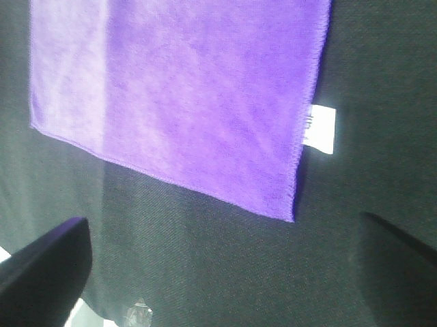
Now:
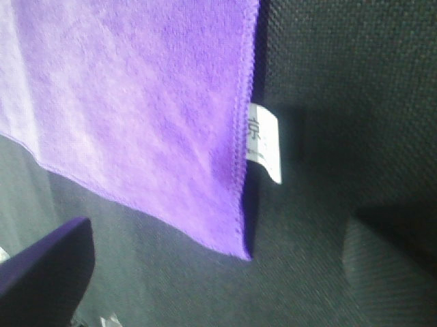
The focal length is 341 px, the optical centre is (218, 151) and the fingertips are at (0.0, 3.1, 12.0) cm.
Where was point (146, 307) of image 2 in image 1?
[188, 276]
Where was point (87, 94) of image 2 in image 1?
[163, 98]
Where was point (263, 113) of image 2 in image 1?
[318, 109]
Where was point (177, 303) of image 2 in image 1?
[219, 270]
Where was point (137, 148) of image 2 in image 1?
[203, 139]
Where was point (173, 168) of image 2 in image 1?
[235, 153]
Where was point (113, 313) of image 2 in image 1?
[140, 298]
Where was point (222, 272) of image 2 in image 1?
[267, 234]
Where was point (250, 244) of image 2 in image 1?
[295, 208]
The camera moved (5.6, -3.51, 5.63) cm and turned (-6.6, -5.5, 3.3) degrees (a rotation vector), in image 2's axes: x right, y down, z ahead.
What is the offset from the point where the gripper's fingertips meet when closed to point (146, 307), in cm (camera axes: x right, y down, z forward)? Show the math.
Same point in image 1: (188, 276)
Lens distortion: small
With the camera's turn undone = (188, 276) rotated by (6.6, 5.5, -3.3) degrees = (227, 233)
Disparity in x = 227 - 146 = 81 px
Pixels from centre = 227 - 218 = 9 px
Depth = (focal length · move right - pixels from centre · move ahead) / disparity = (341 · 5.6 - 9 · 5.63) / 81 = (1909.6 - 50.67) / 81 = 1858.93 / 81 = 22.9 cm
Right of the camera = (x - centre x) · depth / focal length = (146 - 218) · 22.9 / 341 = -4.8 cm
Down from the camera = (y - centre y) · depth / focal length = (307 - 151) · 22.9 / 341 = 10.5 cm
From the fingertips = (right, down, depth) - fingertips = (-4.8, 10.5, 22.9) - (0.0, 3.1, 12.0) = (-4.8, 7.4, 10.9) cm
Would closing now pinch that exact spot? no
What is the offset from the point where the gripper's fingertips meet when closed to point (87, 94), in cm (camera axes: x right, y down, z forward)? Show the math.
Same point in image 1: (163, 98)
Lens distortion: small
With the camera's turn undone = (163, 98) rotated by (6.6, 5.5, -3.3) degrees = (191, 60)
Disparity in x = 191 - 87 = 104 px
Pixels from centre = 191 - 218 = -27 px
Depth = (focal length · move right - pixels from centre · move ahead) / disparity = (341 · 5.6 - (-27) · 5.63) / 104 = (1909.6 - (-152.01)) / 104 = 2061.61 / 104 = 19.8 cm
Right of the camera = (x - centre x) · depth / focal length = (87 - 218) · 19.8 / 341 = -7.6 cm
Down from the camera = (y - centre y) · depth / focal length = (94 - 151) · 19.8 / 341 = -3.3 cm
From the fingertips = (right, down, depth) - fingertips = (-7.6, -3.3, 19.8) - (0.0, 3.1, 12.0) = (-7.6, -6.4, 7.8) cm
Would closing now pinch that exact spot? no
